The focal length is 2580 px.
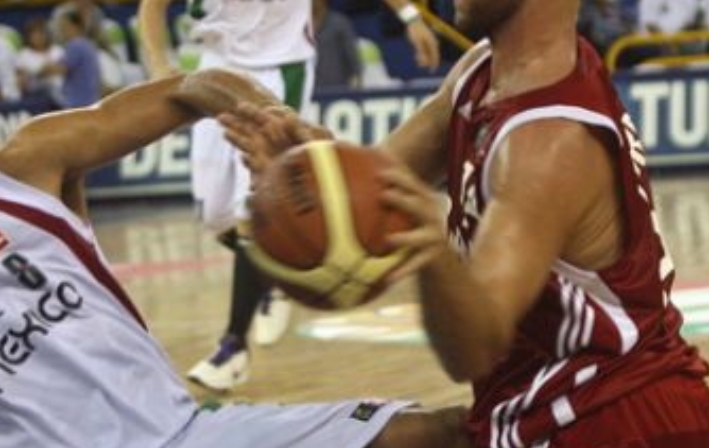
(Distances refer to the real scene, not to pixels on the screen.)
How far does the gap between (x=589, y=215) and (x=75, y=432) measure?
1270mm

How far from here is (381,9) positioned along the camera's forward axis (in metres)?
24.9

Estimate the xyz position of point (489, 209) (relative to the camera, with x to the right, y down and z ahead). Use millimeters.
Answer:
(260, -29, 4989)

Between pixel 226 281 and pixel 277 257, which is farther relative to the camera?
pixel 226 281

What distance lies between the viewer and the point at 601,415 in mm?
5309

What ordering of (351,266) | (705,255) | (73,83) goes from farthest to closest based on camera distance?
(73,83) → (705,255) → (351,266)

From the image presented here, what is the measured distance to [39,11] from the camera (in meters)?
23.8

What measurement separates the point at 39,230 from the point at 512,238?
1307mm

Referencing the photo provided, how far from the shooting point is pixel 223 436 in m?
5.71

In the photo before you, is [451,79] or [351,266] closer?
[351,266]

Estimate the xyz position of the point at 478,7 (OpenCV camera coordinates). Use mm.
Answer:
(256, -447, 5347)

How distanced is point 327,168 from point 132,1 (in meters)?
20.1

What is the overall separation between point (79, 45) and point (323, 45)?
211cm

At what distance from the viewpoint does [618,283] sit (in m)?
5.28

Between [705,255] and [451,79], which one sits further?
[705,255]

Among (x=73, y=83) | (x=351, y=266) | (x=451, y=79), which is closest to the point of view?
(x=351, y=266)

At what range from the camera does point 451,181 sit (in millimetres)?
5491

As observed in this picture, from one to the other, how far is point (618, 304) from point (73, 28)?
17.0 m

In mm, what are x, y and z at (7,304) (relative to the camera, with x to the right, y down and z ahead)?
(-759, 176, 5638)

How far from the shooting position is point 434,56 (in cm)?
1079

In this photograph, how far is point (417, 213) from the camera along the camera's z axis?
4406 millimetres

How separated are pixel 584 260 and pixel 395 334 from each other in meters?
7.14

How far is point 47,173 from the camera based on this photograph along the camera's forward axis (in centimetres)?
580
